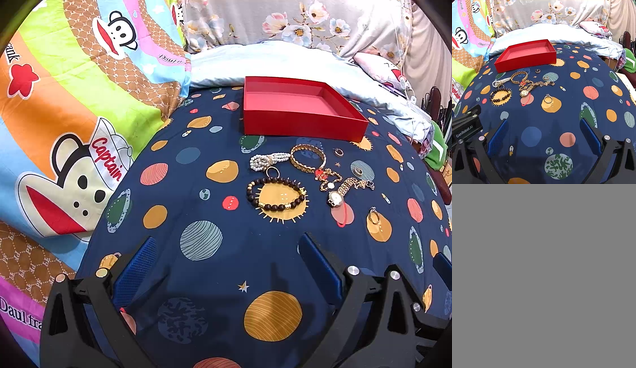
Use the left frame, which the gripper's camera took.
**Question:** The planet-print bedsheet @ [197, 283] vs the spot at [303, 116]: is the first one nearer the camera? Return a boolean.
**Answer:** true

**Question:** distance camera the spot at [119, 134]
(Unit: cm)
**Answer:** 25.0 centimeters from the camera.

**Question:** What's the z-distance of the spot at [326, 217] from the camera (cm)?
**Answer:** 18.1 centimeters.

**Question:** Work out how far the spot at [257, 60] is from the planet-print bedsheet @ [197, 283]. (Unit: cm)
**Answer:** approx 78.3 centimeters

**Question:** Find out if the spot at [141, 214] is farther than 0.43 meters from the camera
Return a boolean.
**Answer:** false

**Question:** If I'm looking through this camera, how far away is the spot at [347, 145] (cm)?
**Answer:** The camera is 26.1 centimeters from the spot at [347, 145].

